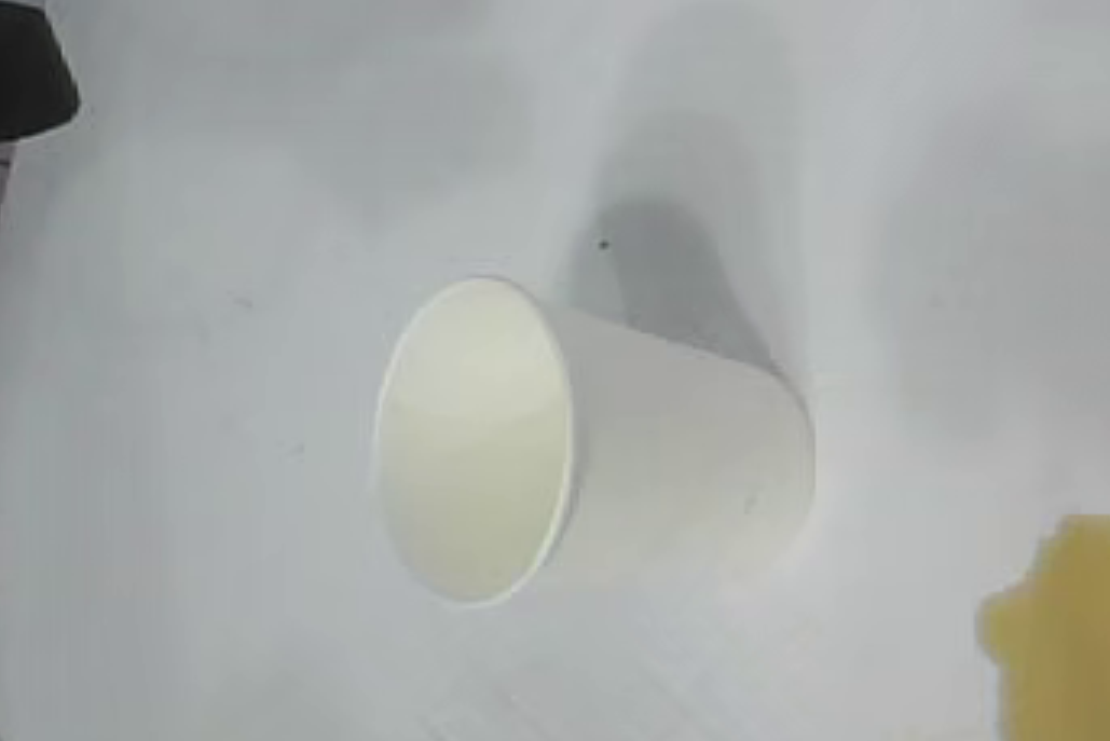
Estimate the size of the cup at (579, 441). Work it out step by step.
Physical size ≈ 9.6 cm
Opposite edges: (377, 441), (810, 441)
Size in pixels = 810 - 377 = 433 px
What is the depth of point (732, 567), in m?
0.373
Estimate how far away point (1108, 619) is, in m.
0.313
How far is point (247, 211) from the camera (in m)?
0.589
